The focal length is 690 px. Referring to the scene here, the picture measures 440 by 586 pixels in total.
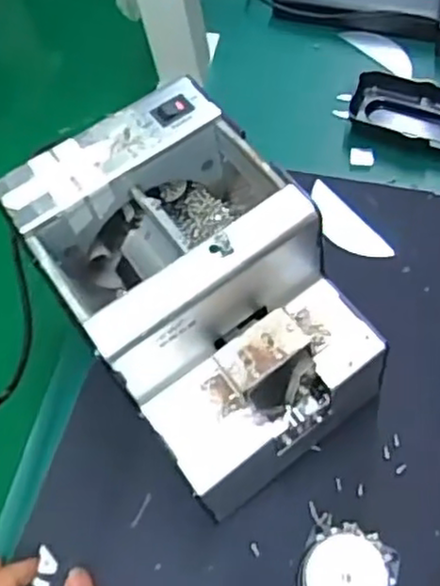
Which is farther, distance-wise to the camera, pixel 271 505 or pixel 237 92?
pixel 237 92

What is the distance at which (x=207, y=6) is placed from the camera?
0.62 metres

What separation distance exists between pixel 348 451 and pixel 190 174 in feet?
0.63

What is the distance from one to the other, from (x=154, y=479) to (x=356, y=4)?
431mm

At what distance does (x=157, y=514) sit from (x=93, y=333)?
6.10 inches

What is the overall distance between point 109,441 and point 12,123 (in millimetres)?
475

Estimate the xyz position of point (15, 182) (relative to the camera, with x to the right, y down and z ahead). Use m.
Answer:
(-0.104, -0.058, 0.359)

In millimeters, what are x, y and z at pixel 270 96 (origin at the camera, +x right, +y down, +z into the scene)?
(43, -168, 572)

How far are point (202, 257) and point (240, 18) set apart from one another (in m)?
0.39

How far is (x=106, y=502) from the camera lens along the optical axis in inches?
16.93

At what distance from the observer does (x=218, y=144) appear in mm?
385

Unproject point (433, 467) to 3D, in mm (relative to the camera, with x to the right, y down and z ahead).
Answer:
(127, 103, 413)

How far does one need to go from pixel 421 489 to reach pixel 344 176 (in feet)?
0.77

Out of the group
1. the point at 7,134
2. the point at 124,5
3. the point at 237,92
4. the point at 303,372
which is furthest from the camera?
the point at 7,134

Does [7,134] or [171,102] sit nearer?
[171,102]

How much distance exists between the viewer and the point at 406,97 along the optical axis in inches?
21.29

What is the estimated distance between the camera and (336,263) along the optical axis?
48.2 cm

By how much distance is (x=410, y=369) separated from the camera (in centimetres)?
44.0

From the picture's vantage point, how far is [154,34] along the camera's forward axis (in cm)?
55.8

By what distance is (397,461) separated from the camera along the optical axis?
418 millimetres

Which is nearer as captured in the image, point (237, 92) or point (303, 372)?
point (303, 372)

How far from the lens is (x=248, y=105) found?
0.57 metres

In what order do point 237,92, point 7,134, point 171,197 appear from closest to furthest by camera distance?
point 171,197 < point 237,92 < point 7,134
